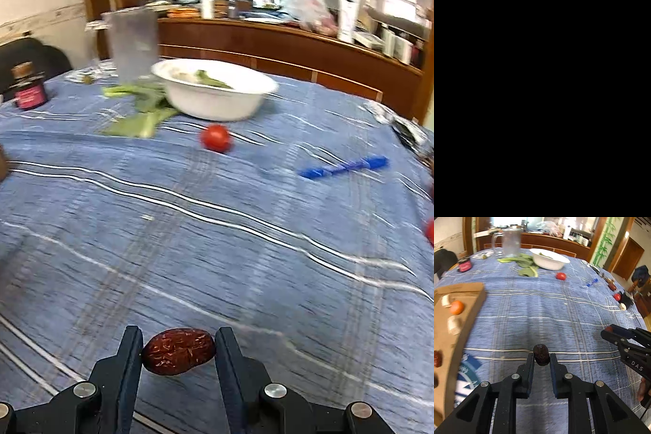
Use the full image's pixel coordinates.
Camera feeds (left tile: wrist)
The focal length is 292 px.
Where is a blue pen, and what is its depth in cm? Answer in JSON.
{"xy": [344, 168], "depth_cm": 24.8}
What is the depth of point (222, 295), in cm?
17.3
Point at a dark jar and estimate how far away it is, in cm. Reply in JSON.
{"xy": [28, 88], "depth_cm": 40.3}
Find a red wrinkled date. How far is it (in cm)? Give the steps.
Location: (178, 350)
Endpoints: (170, 329), (186, 371)
Apparent span = √((186 - 170)² + (371 - 329)²) = 45 px
True span ≈ 1.9 cm
Distance from the camera = focal length × true span / apparent span = 292 × 1.9 / 45 = 12.3 cm
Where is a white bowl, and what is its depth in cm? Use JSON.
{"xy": [246, 109], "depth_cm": 30.0}
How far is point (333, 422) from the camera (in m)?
0.07
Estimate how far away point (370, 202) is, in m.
0.22
